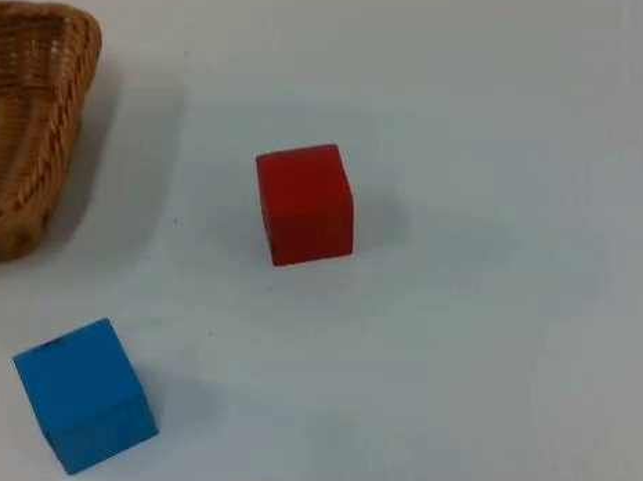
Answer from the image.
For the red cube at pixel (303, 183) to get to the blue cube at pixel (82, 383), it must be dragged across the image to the left.
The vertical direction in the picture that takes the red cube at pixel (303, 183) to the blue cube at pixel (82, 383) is down.
